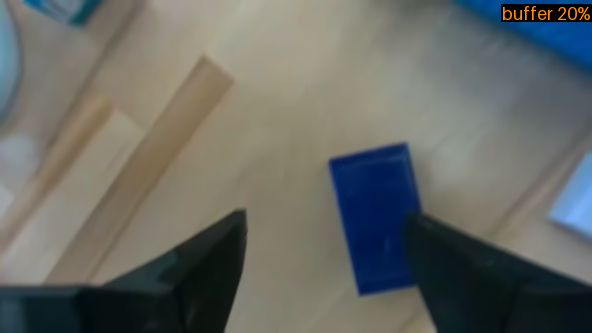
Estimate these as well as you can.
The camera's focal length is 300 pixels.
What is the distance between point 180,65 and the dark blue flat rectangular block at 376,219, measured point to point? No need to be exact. Approx. 5 inches.
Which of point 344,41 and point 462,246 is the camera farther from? Point 344,41.
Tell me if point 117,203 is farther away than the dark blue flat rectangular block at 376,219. Yes.
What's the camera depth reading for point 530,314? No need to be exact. Approx. 2 inches.
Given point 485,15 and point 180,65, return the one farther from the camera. Point 180,65.
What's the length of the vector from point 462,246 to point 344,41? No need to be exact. Approx. 4 inches.
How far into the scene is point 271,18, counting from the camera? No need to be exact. Approx. 6 inches.
